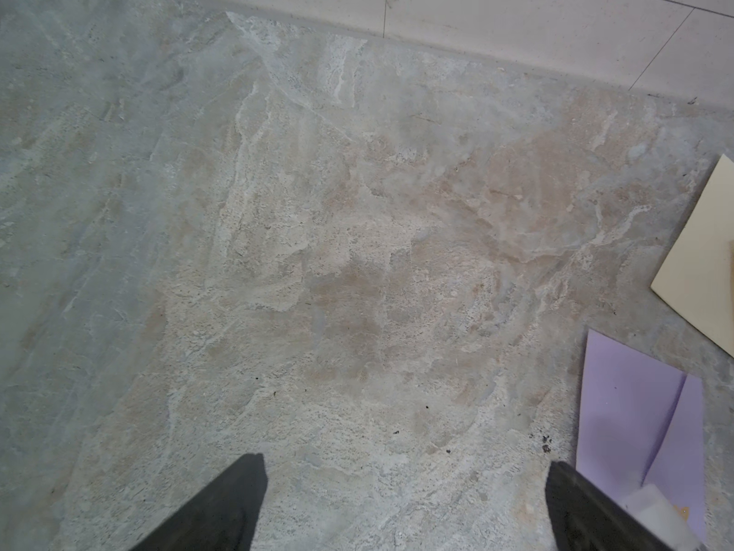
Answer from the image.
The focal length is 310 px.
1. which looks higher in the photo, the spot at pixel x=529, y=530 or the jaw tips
the jaw tips
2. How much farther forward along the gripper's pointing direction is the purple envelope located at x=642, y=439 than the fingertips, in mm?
about 105 millimeters
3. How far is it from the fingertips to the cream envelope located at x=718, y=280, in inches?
about 15.1 inches
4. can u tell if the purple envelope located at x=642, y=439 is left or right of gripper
right
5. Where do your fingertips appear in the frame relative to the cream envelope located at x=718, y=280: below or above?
below
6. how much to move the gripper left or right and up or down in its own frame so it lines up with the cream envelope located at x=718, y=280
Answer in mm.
315 millimeters to the right, 38 millimeters down
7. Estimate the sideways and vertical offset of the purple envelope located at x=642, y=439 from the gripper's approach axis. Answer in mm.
190 millimeters to the right, 118 millimeters down
